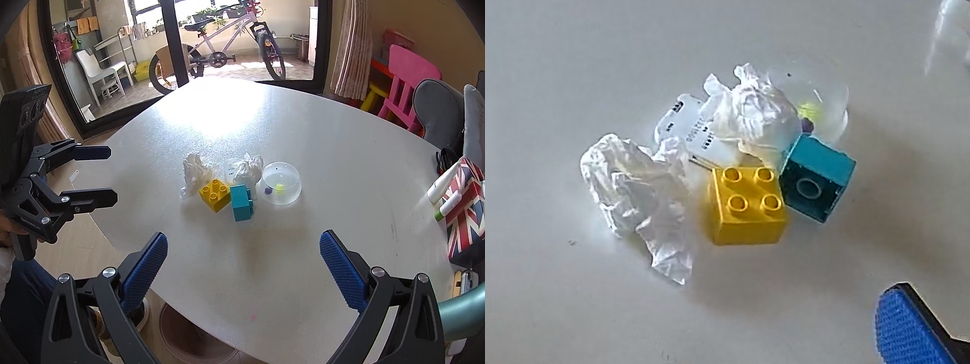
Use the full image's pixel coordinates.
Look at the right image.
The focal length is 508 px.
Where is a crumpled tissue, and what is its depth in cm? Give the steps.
Pixel: (637, 192)
Endpoints: (625, 138), (652, 268)
Apparent span = sqrt((652 - 625)^2 + (268 - 138)^2) = 133 px
Physical span: about 6.0 cm
Distance from the camera = focal length * physical span / apparent span = 508 * 6.0 / 133 = 22.9 cm
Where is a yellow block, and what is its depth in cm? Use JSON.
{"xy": [744, 204], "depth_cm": 22.3}
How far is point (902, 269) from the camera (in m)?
0.23
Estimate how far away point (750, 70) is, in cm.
26.6
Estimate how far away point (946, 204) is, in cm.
26.5
